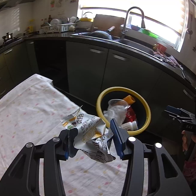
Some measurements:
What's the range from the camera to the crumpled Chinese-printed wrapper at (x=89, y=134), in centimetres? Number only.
10.4
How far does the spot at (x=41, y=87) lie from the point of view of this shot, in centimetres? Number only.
28.6
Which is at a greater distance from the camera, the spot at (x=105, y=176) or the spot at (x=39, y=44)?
spot at (x=39, y=44)
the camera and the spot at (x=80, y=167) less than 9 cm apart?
no
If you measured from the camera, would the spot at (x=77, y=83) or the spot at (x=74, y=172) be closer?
spot at (x=74, y=172)
